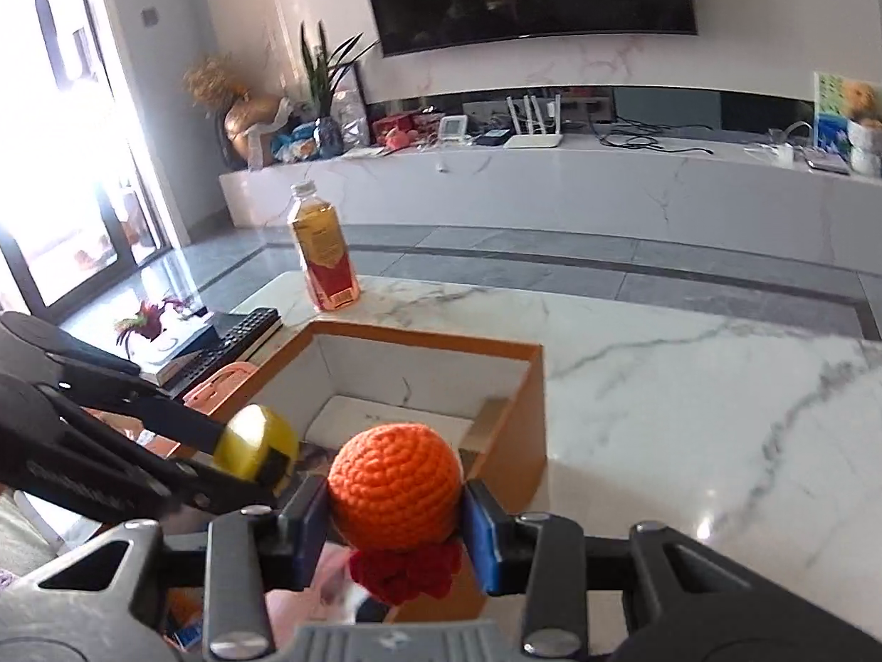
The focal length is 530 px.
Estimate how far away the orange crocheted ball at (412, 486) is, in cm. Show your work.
True span ≈ 3.4 cm
Opposite edges: (329, 486), (460, 486)
Span in the image = 460 - 329 = 131 px
Depth = focal length · true span / span in the image = 530 · 3.4 / 131 = 13.8 cm
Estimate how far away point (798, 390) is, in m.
0.420
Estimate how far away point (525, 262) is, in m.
1.678
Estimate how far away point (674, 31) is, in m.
1.299
